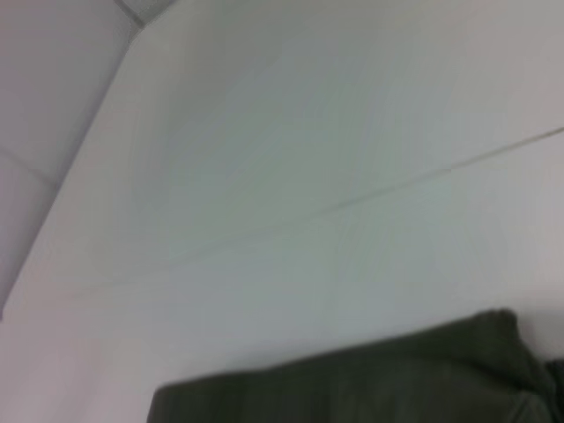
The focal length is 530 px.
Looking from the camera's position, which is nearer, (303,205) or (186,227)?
(303,205)

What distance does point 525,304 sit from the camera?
10.02 inches

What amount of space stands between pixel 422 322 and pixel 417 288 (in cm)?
2.2

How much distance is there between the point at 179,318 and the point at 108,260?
0.610 ft

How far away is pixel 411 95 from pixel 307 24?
0.736 feet

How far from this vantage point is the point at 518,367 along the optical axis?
217 mm

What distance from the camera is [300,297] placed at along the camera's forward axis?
14.03 inches

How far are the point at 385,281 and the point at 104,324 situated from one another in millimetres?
311

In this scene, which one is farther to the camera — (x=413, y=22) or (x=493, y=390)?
(x=413, y=22)

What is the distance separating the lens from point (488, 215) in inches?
11.62

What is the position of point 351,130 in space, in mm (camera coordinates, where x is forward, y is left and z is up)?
(419, -50, 65)

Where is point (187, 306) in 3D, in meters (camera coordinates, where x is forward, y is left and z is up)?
(0.436, 0.081, -0.076)

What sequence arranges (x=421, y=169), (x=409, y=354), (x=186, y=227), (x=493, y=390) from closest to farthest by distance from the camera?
(x=493, y=390), (x=409, y=354), (x=421, y=169), (x=186, y=227)

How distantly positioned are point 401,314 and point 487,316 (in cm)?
6.4

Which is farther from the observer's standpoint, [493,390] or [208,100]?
[208,100]

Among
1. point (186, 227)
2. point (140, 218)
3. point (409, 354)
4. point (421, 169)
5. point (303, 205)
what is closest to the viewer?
point (409, 354)

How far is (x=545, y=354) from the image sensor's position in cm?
23.6

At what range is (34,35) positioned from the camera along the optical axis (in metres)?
0.86

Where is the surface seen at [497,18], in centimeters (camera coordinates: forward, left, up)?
(37.8, -14.8, 13.7)

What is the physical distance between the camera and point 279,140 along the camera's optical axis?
0.48m

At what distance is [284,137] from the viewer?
18.89 inches

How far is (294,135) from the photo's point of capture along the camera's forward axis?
1.544 feet

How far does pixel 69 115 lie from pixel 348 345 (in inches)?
28.98
